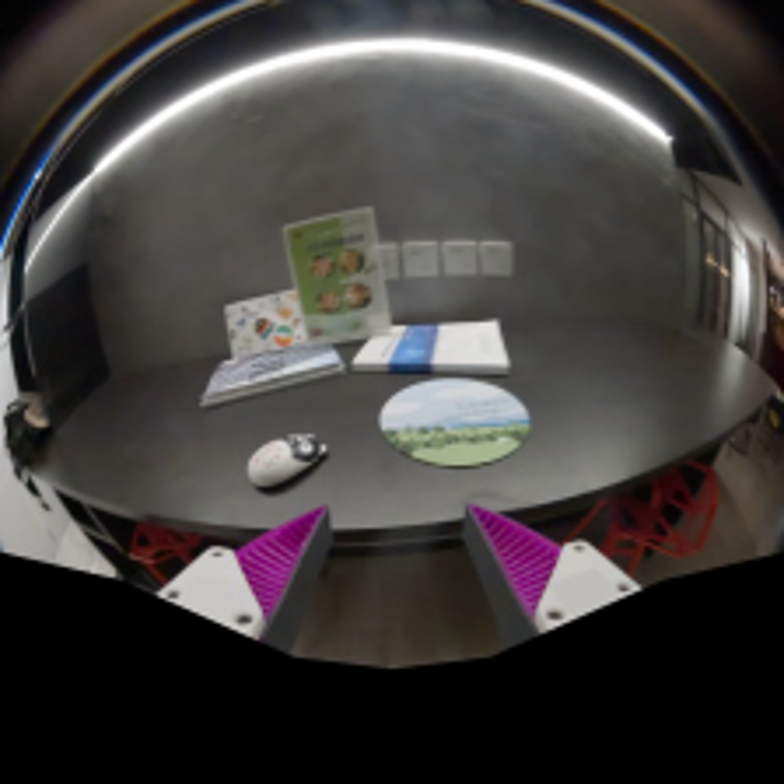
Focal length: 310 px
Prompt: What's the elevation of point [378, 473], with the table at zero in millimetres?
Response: It's 0 millimetres up.

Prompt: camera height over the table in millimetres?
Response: The camera is at 246 millimetres.

